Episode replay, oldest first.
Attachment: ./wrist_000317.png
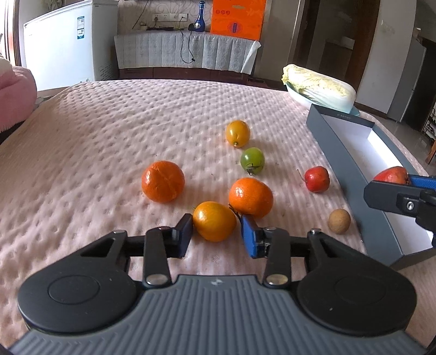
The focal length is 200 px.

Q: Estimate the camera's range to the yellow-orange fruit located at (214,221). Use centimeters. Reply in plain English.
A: Depth: 15.0 cm.
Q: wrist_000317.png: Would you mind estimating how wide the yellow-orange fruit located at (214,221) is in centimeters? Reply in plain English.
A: I'd say 3.5 cm.
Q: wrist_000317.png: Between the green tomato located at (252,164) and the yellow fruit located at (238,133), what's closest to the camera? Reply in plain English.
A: The green tomato.
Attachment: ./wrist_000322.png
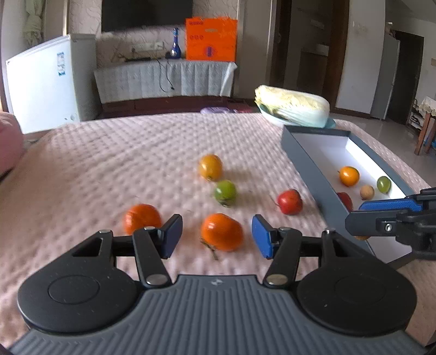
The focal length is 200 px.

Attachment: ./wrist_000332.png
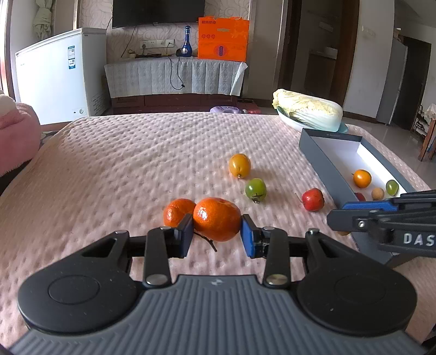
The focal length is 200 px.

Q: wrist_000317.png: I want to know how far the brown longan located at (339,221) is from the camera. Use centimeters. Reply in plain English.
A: That's 16.9 cm.
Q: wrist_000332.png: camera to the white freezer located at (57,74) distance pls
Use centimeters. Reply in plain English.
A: 113.8 cm or so.
